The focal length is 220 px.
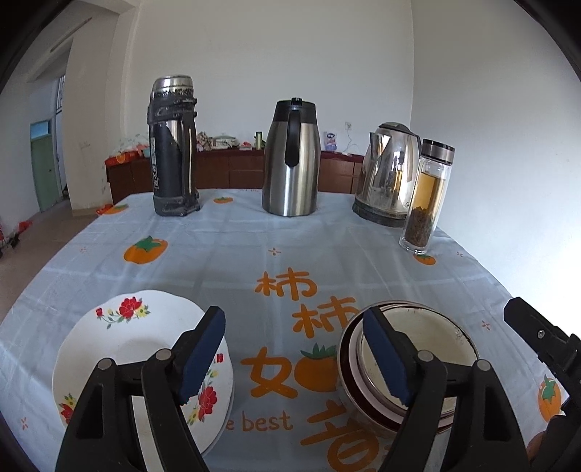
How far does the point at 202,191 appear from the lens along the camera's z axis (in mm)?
628

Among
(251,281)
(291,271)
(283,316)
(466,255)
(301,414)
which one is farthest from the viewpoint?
(466,255)

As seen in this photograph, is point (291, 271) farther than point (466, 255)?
No

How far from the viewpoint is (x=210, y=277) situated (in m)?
0.290

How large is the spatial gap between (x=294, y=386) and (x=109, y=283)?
296mm

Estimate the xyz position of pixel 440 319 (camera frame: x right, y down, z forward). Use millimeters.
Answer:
(132, 62, 162)

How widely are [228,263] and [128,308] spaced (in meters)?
0.167

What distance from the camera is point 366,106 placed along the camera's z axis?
80.76 inches

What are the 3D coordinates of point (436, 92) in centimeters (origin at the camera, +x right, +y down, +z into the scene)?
(149.6, -164.2, 151.6)

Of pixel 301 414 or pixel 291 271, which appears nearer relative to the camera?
pixel 301 414

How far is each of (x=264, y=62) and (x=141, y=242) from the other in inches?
96.89

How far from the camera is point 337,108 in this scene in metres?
2.074

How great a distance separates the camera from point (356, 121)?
2151mm

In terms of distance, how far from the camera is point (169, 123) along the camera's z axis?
0.358m

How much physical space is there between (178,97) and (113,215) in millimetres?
365

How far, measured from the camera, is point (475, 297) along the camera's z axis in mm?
278

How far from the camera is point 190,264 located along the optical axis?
311 mm
